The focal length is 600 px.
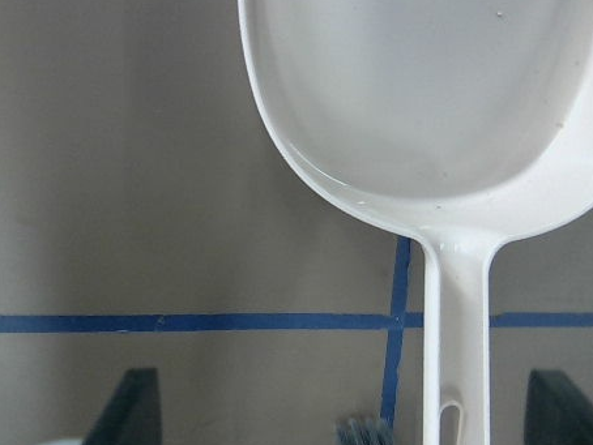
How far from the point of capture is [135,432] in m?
0.115

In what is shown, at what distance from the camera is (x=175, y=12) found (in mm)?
312

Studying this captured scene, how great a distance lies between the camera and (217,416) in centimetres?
33.6

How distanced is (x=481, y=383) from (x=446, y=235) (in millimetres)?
77

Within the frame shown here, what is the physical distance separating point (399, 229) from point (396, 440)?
0.135 metres

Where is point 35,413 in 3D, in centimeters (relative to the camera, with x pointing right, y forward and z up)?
(-13.7, 31.5, -10.1)

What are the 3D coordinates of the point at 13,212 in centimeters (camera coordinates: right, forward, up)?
(-14.1, 30.0, 0.5)

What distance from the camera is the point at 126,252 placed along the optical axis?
31.9 cm

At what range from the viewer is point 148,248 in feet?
1.056

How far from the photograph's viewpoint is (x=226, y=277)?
1.093ft

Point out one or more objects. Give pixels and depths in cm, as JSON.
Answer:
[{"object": "white dustpan", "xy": [446, 86], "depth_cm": 35.4}]

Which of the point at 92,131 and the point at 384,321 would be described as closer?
the point at 92,131

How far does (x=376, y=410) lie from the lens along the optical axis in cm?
35.6

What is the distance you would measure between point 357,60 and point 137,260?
164 millimetres

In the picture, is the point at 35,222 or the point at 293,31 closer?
the point at 35,222

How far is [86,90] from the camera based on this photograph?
0.302 meters

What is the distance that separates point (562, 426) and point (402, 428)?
25.7 cm

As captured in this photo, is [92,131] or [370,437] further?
[370,437]
